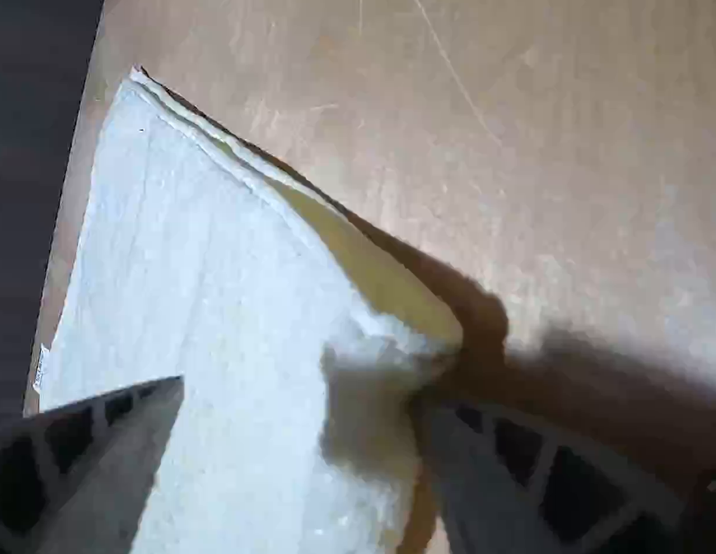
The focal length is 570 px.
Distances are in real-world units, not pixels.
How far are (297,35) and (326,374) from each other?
0.12 meters

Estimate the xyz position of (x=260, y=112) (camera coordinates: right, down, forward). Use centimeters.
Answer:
(-3.6, -6.3, 21.0)

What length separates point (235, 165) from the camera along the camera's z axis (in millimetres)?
200

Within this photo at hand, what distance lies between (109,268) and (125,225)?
35 millimetres

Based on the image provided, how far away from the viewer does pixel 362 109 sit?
0.16 m

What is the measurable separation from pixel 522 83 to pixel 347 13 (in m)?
0.08

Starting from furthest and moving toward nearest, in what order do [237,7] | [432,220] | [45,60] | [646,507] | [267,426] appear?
1. [45,60]
2. [237,7]
3. [267,426]
4. [432,220]
5. [646,507]

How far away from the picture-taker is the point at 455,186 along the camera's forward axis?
0.13 meters

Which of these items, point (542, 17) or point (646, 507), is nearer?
point (646, 507)

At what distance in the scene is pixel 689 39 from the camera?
9.0 centimetres

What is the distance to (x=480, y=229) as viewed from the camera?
124mm

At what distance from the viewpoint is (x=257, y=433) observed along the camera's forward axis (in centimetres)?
16.8

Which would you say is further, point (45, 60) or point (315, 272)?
point (45, 60)

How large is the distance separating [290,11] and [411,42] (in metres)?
0.07

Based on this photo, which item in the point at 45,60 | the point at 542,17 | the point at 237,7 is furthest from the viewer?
the point at 45,60

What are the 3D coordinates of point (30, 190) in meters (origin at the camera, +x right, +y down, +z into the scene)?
(-0.628, -0.160, 1.007)

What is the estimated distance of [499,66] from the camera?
0.12 m

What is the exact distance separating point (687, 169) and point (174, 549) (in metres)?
0.21

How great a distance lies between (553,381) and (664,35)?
2.53 inches

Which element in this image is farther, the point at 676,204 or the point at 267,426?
the point at 267,426

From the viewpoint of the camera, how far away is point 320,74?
17.9 centimetres

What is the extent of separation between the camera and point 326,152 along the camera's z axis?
17.2cm

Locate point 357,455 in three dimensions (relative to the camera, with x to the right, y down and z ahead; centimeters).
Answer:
(0.0, 4.1, 13.2)
